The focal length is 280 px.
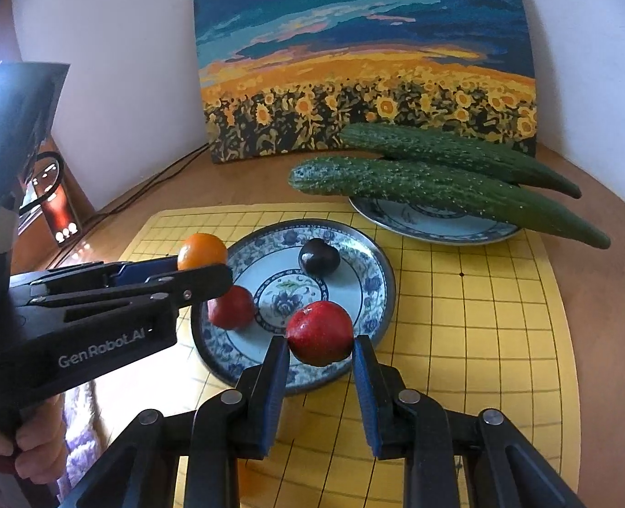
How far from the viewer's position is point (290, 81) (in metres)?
0.338

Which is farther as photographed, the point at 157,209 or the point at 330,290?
the point at 157,209

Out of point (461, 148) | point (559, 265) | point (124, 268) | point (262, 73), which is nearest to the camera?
point (124, 268)

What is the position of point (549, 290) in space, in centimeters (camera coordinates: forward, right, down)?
(16.0, 18.4, 2.5)

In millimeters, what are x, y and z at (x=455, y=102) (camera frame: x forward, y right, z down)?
(295, 182, -201)

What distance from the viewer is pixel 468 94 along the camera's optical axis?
283 mm

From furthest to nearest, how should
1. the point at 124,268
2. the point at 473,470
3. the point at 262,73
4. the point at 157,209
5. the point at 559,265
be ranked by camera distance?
1. the point at 157,209
2. the point at 262,73
3. the point at 559,265
4. the point at 124,268
5. the point at 473,470

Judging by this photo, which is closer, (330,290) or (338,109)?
(330,290)

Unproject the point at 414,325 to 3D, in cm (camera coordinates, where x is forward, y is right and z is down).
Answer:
(17.2, 6.7, 4.6)

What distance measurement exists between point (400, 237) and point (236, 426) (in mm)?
198

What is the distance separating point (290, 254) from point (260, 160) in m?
0.223

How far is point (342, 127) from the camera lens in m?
0.353

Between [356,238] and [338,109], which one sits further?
[338,109]

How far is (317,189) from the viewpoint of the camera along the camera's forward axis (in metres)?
0.239

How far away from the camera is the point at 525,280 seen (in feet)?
0.565

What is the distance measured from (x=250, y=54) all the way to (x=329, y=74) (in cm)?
12.4

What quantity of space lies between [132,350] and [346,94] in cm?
36.7

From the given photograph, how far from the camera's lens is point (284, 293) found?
20.7 centimetres

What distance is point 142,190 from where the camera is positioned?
447mm

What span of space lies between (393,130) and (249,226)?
182 mm

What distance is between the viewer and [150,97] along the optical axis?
1.295 ft

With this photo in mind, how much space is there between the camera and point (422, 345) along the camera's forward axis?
161mm

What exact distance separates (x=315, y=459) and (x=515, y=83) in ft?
1.494
